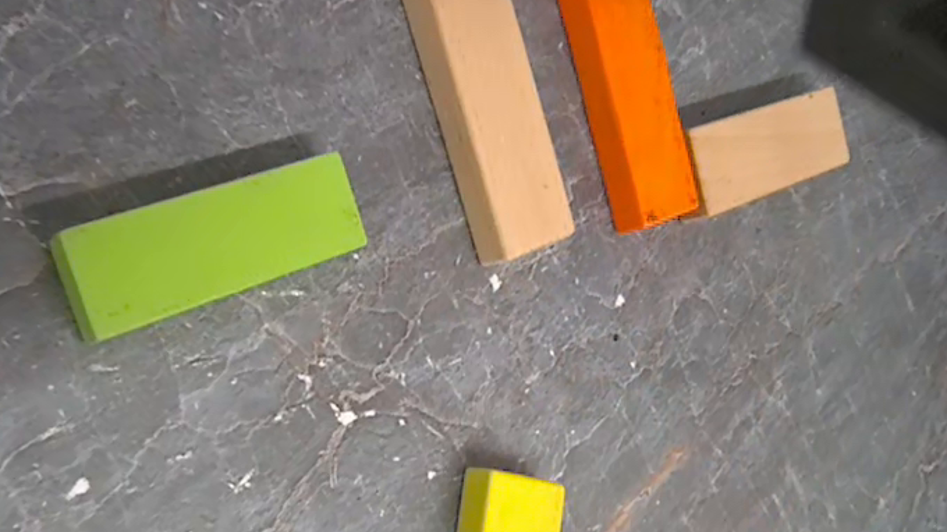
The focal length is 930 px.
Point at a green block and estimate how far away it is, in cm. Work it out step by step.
Position in the image: (165, 258)
Edges: (66, 291), (351, 191)
Size in pixels = √((351 - 66)² + (291 - 191)²) = 302 px
Real size ≈ 7.5 cm
Distance from the camera = focal length · real size / size in pixels = 930 · 7.5 / 302 = 23.1 cm
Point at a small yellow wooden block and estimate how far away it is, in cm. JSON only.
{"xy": [509, 514], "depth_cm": 26.6}
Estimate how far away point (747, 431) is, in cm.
34.6
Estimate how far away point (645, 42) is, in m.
0.309
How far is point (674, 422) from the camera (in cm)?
32.6
